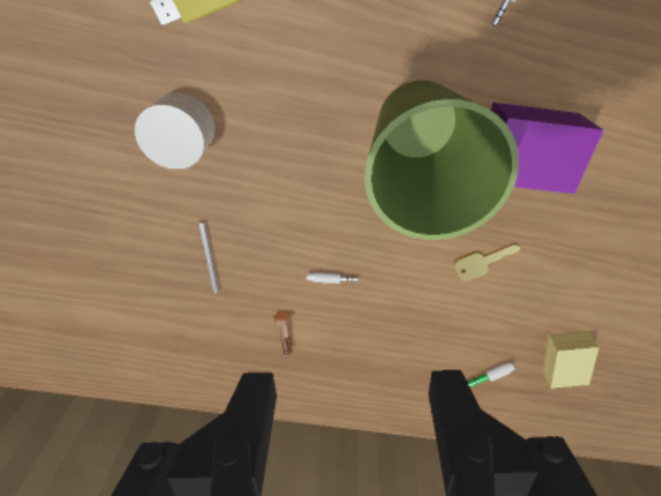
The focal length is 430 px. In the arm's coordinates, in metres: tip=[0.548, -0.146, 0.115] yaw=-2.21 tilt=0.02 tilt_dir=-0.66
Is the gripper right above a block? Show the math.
Block: at (550, 146)
Spot straight below the gripper: (350, 123)
Offset right in the picture ≈ 0.113 m
Offset up in the picture ≈ -0.003 m
Picture right, in the arm's axes = (cos(yaw), sin(yaw)) = (cos(-2.21), sin(-2.21)) = (-0.597, -0.803)
Picture up, in the arm's axes = (-sin(yaw), cos(yaw)) = (0.803, -0.597)
Move = offset right · picture right + offset up · picture up = 0.113 · (-0.597, -0.803) + (-0.003) · (0.803, -0.597) = (-0.070, -0.089) m
Target = tip + move = (0.548, -0.146) + (-0.070, -0.089) = (0.478, -0.235) m
Distance to move = √((-0.070)² + (-0.089)²) = 0.113 m
Lined up (within 0.02 m)? 0.113 ≥ 0.02, so no
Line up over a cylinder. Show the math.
Cylinder: at (175, 130)
Spot straight below the gripper: (350, 123)
Offset right in the picture ≈ -0.099 m
Offset up in the picture ≈ 0.005 m
Picture right, in the arm's axes = (cos(yaw), sin(yaw)) = (cos(-2.21), sin(-2.21)) = (-0.597, -0.803)
Picture up, in the arm's axes = (-sin(yaw), cos(yaw)) = (0.803, -0.597)
Move = offset right · picture right + offset up · picture up = -0.099 · (-0.597, -0.803) + 0.005 · (0.803, -0.597) = (0.063, 0.077) m
Target = tip + move = (0.548, -0.146) + (0.063, 0.077) = (0.611, -0.069) m
Distance to move = √(0.063² + 0.077²) = 0.099 m
Lined up before moving (within 0.02 m)? 0.099 ≥ 0.02, so no
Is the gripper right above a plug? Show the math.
Plug: at (329, 277)
Spot straight below the gripper: (350, 123)
Offset right in the picture ≈ -0.017 m
Offset up in the picture ≈ -0.117 m
Picture right, in the arm's axes = (cos(yaw), sin(yaw)) = (cos(-2.21), sin(-2.21)) = (-0.597, -0.803)
Picture up, in the arm's axes = (-sin(yaw), cos(yaw)) = (0.803, -0.597)
Move = offset right · picture right + offset up · picture up = -0.017 · (-0.597, -0.803) + (-0.117) · (0.803, -0.597) = (-0.084, 0.083) m
Target = tip + move = (0.548, -0.146) + (-0.084, 0.083) = (0.464, -0.063) m
Distance to move = √((-0.084)² + 0.083²) = 0.118 m
Lined up (within 0.02 m)? 0.118 ≥ 0.02, so no
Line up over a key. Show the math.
Key: at (480, 263)
Spot straight below the gripper: (350, 123)
Offset right in the picture ≈ 0.098 m
Offset up in the picture ≈ -0.107 m
Picture right, in the arm's axes = (cos(yaw), sin(yaw)) = (cos(-2.21), sin(-2.21)) = (-0.597, -0.803)
Picture up, in the arm's axes = (-sin(yaw), cos(yaw)) = (0.803, -0.597)
Move = offset right · picture right + offset up · picture up = 0.098 · (-0.597, -0.803) + (-0.107) · (0.803, -0.597) = (-0.144, -0.015) m
Target = tip + move = (0.548, -0.146) + (-0.144, -0.015) = (0.404, -0.161) m
Distance to move = √((-0.144)² + (-0.015)²) = 0.145 m
Lined up before moving (within 0.02 m)? 0.145 ≥ 0.02, so no
